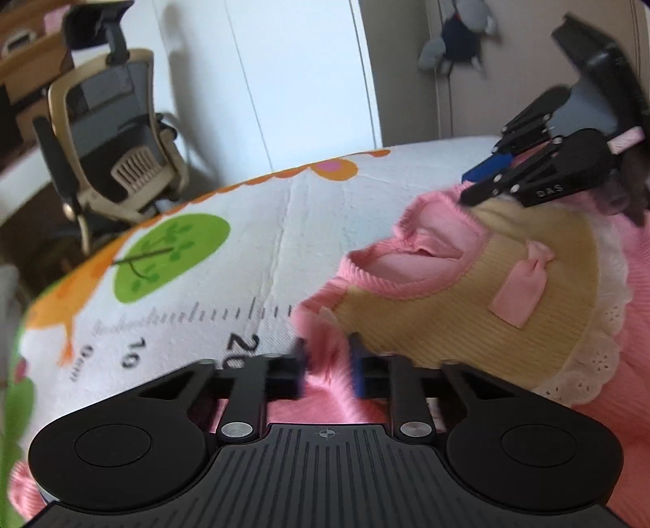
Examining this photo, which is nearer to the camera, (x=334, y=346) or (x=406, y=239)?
(x=334, y=346)

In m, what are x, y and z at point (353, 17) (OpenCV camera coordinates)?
(0.060, -0.550, 0.497)

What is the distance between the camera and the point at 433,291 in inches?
7.09

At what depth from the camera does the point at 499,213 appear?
0.724ft

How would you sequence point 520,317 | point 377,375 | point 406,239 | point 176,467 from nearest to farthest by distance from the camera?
point 176,467 < point 377,375 < point 520,317 < point 406,239

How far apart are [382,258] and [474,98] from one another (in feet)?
3.405

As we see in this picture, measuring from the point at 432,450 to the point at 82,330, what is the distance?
35.6cm

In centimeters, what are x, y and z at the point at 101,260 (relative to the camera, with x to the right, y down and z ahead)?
(-31.3, -1.1, 34.0)

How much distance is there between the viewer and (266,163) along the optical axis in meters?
0.956

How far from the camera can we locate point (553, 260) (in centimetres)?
16.7

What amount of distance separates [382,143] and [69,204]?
2.769ft

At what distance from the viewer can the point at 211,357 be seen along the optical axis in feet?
0.612

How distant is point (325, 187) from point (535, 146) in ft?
0.722

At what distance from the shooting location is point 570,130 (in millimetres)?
156

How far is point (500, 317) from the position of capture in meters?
0.154

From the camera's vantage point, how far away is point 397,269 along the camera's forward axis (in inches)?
7.92

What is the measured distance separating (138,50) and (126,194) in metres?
0.476

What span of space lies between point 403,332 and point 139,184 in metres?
0.965

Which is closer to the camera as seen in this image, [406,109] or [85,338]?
[85,338]

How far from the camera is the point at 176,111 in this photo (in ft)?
3.255

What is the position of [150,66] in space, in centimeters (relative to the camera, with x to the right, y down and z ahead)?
(-60.0, -68.7, 73.6)

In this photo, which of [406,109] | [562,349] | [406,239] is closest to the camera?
[562,349]

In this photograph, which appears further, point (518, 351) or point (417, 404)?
point (518, 351)
